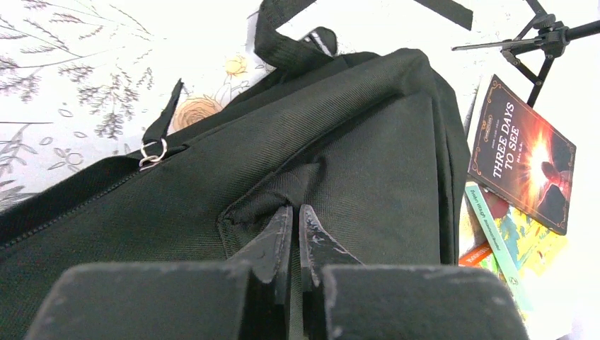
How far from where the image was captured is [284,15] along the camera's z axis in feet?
0.868

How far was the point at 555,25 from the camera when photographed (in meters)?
0.357

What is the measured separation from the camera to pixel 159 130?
22.0 centimetres

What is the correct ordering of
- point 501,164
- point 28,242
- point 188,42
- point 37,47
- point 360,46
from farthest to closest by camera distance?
point 501,164
point 360,46
point 188,42
point 37,47
point 28,242

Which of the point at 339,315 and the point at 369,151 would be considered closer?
the point at 339,315

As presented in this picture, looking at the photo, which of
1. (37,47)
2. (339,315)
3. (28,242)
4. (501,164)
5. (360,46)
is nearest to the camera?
(339,315)

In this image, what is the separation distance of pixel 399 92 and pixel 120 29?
19.9 cm

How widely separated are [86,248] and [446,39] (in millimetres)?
412

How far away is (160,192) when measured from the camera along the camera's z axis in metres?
0.159

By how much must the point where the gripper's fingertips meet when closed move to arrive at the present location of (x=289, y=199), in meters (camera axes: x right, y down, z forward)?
(-0.005, -0.004, 0.021)

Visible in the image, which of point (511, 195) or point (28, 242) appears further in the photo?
point (511, 195)

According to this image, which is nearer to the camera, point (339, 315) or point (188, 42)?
point (339, 315)

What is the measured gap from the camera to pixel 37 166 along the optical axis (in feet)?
0.615

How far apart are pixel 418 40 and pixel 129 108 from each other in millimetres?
307

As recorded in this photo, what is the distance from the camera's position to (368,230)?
0.628ft

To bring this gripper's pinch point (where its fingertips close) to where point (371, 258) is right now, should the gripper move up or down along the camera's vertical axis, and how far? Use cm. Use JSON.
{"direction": "down", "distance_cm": 3.4}

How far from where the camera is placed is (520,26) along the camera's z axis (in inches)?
17.71

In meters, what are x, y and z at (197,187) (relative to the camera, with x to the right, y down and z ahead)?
(-0.056, 0.008, 0.163)

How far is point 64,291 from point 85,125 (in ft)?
0.682

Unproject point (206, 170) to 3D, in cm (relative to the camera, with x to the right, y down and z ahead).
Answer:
(-5.1, -0.2, 16.3)

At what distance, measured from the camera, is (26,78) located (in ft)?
0.600

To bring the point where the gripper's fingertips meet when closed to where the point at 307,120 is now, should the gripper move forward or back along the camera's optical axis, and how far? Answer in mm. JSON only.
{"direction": "forward", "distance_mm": 31}

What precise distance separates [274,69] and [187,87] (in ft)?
0.243

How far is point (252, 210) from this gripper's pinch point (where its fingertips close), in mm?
32

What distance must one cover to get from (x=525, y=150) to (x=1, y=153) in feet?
1.773

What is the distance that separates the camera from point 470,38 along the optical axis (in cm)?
39.2

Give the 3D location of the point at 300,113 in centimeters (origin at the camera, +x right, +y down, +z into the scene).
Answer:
(-0.1, -3.5, 17.9)
